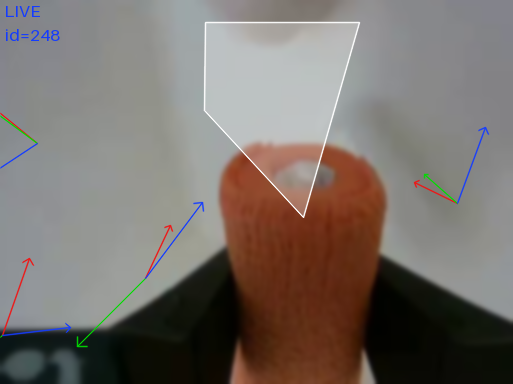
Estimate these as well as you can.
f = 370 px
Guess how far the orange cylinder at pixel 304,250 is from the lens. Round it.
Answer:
3 in.
